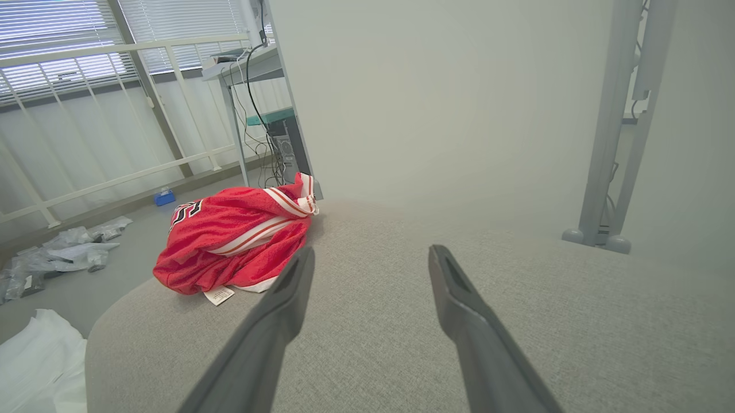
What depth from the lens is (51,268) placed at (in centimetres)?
108.5

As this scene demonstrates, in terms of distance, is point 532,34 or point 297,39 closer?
point 532,34

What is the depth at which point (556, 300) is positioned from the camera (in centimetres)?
25.3

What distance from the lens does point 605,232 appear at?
537 mm

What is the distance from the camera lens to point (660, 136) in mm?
426

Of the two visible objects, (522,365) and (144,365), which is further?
(144,365)

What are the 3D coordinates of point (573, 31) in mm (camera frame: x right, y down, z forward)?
(334, -283, 441)

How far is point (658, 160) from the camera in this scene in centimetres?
43.8

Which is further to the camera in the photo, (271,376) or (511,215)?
(511,215)

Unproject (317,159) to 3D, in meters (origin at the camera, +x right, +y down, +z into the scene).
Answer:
(-0.196, -0.187, 1.130)

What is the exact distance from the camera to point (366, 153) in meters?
0.91

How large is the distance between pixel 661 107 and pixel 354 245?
1.677 ft

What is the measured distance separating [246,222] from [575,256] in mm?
403

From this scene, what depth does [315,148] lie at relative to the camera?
1.11m

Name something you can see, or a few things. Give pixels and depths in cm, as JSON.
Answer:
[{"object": "garment", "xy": [235, 240], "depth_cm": 35.1}]

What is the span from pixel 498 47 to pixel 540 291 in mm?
469

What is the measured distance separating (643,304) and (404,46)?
647 millimetres

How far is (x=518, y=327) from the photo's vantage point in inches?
9.11
